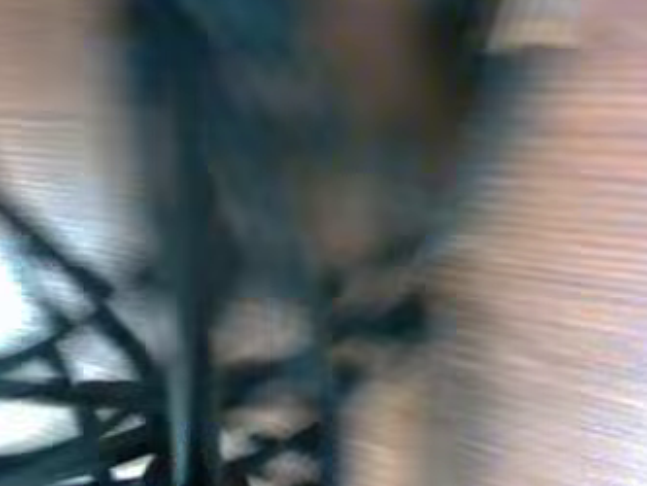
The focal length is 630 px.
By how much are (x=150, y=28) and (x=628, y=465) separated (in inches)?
5.58

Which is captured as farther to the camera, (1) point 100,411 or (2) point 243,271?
(1) point 100,411

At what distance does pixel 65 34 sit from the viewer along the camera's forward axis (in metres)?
0.17

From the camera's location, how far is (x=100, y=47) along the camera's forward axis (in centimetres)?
16.2

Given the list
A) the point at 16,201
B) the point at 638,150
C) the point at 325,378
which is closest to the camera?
the point at 638,150

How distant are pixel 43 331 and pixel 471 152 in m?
0.14

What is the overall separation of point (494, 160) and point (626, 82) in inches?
0.96

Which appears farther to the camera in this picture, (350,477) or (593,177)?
(350,477)

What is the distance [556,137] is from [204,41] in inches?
3.13

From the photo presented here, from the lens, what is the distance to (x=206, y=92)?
15.2 centimetres

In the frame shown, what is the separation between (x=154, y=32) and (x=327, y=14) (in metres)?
0.05

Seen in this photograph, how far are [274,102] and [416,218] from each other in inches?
1.64

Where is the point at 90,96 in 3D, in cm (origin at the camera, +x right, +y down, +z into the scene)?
(-6.4, -4.0, 16.6)

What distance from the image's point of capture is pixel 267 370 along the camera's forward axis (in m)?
0.16

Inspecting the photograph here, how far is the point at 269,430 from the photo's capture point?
16.1cm

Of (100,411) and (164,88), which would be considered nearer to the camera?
(164,88)

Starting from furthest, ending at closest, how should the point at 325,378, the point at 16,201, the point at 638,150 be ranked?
the point at 16,201
the point at 325,378
the point at 638,150

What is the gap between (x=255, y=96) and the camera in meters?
0.15

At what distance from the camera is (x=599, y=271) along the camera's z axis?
12.8 cm

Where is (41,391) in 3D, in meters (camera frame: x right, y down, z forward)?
(-0.092, 0.049, 0.191)

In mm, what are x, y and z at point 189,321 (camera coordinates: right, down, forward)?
(-36, 21, 166)

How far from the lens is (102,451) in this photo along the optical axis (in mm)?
185

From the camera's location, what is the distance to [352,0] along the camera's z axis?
137 millimetres
